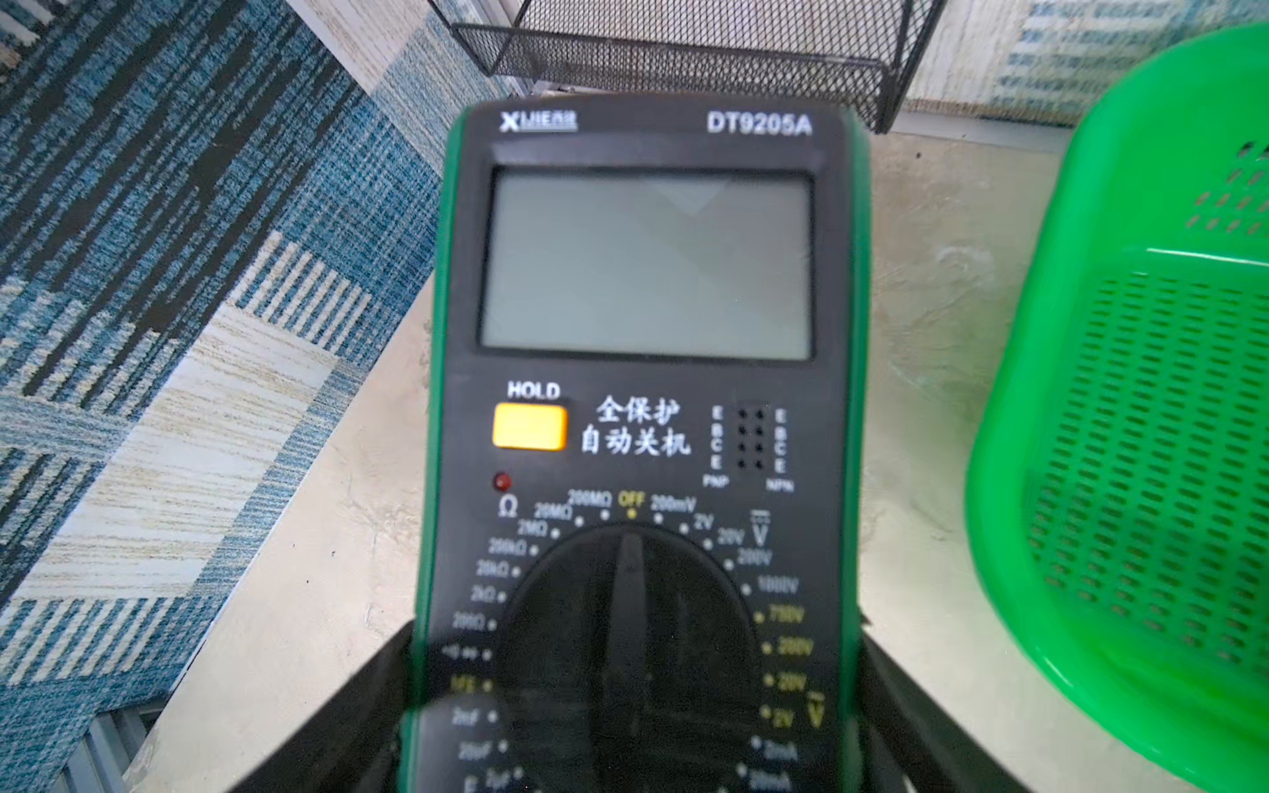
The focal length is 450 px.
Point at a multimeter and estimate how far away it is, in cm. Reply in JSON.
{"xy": [592, 202], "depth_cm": 8.5}
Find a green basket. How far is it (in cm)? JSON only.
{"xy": [1117, 499], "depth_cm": 21.7}
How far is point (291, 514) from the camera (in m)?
0.41
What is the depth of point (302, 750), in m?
0.06
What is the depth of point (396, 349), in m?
0.43
